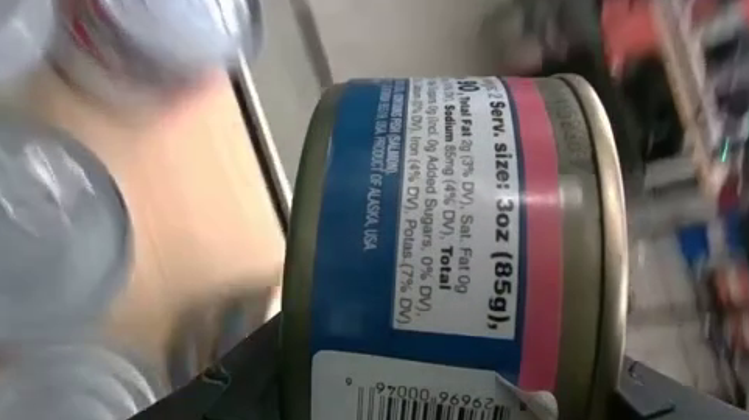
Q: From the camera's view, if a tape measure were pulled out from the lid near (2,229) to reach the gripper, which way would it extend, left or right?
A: Right.
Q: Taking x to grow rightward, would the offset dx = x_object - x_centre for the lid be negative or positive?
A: Negative.
